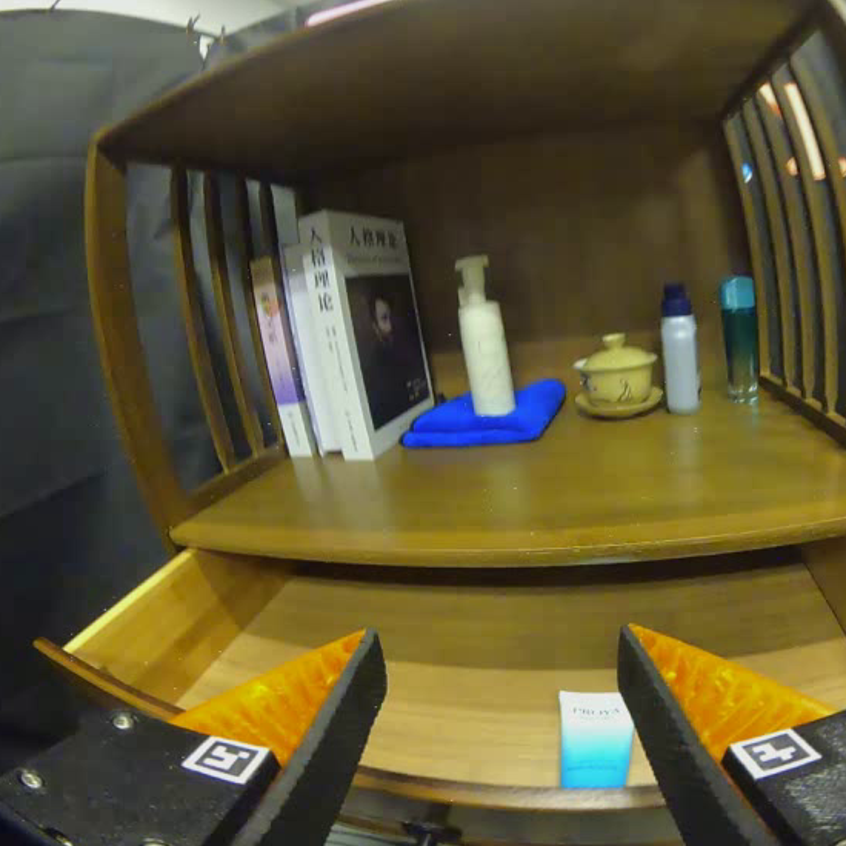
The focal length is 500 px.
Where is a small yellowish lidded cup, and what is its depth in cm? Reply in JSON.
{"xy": [617, 377], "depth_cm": 45.3}
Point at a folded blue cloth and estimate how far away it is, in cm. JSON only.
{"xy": [471, 428], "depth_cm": 46.7}
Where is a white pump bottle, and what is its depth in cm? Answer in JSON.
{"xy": [485, 340], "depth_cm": 48.8}
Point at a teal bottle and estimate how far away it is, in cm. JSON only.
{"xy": [737, 336], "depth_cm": 44.8}
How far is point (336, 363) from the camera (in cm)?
44.1
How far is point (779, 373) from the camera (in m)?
0.45
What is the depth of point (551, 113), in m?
0.42
